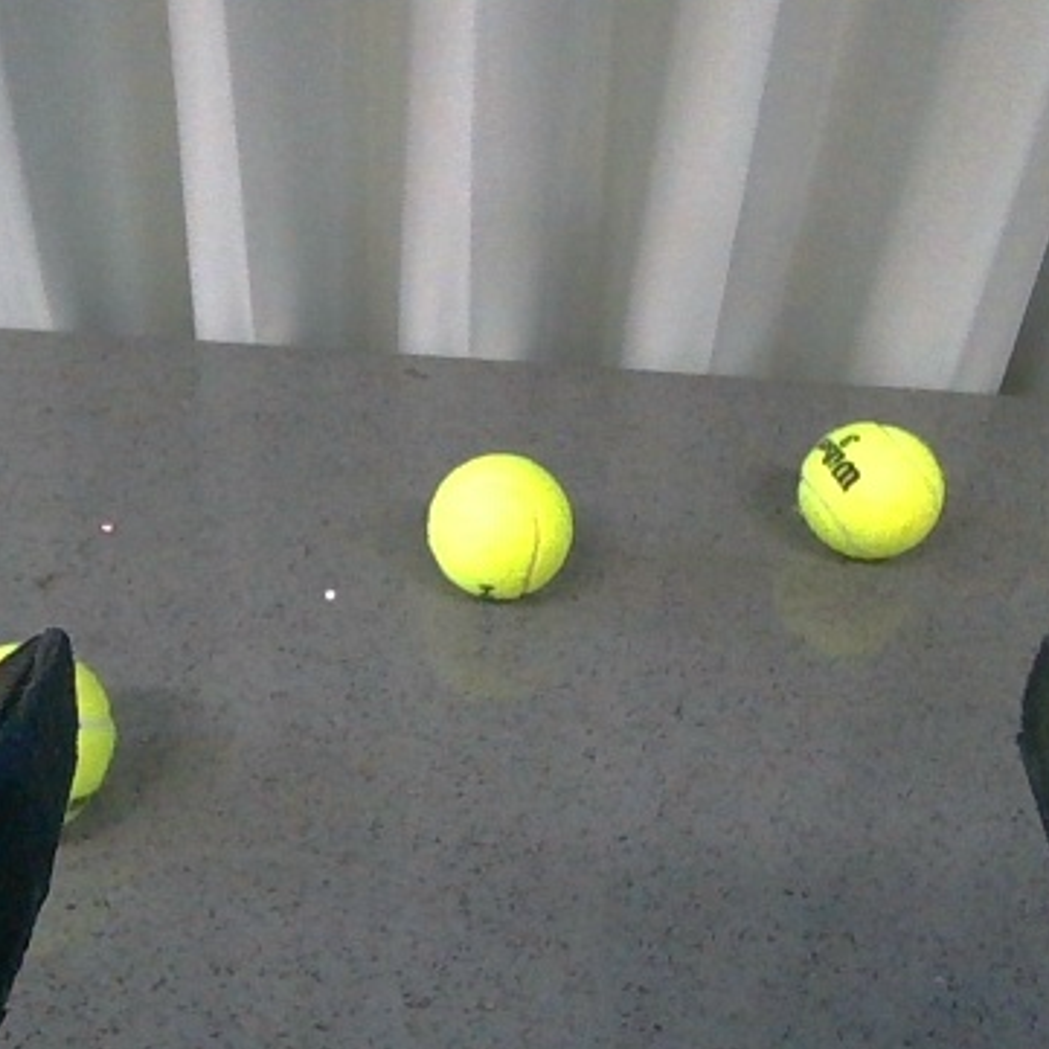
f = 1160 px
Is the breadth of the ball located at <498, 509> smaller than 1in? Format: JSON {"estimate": false}
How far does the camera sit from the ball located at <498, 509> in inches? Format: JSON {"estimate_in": 20.6}
